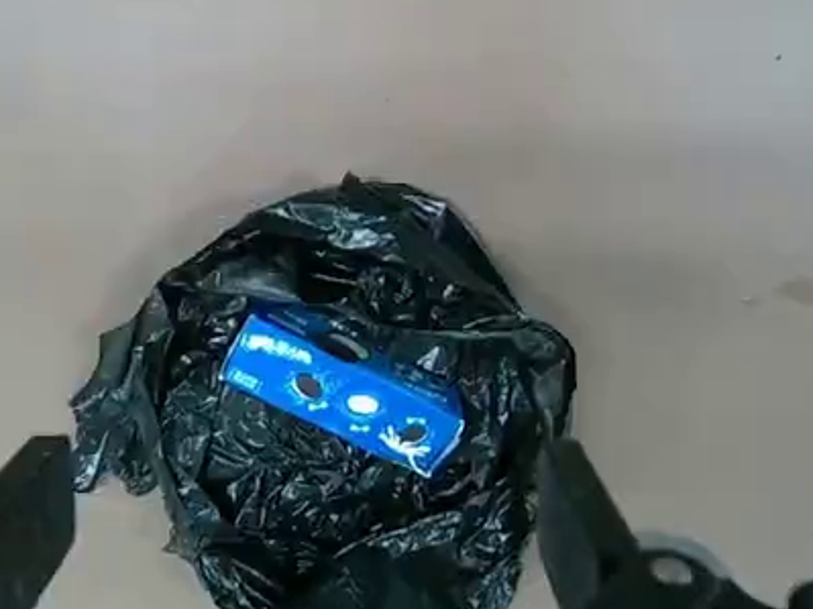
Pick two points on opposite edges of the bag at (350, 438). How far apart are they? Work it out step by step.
Actual size ≈ 36.2 cm
Edges: (181, 264), (510, 603)
Size in pixels = √((510 - 181)² + (603 - 264)²) = 472 px
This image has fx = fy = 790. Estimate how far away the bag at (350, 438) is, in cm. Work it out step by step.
Distance = focal length × actual size / size in pixels = 790 × 36.2 / 472 = 60.6 cm
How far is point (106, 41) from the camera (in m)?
0.590
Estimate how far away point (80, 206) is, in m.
0.609
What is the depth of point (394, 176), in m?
0.608
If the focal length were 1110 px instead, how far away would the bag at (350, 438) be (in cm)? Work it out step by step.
Distance = focal length × actual size / size in pixels = 1110 × 36.2 / 472 = 85.1 cm
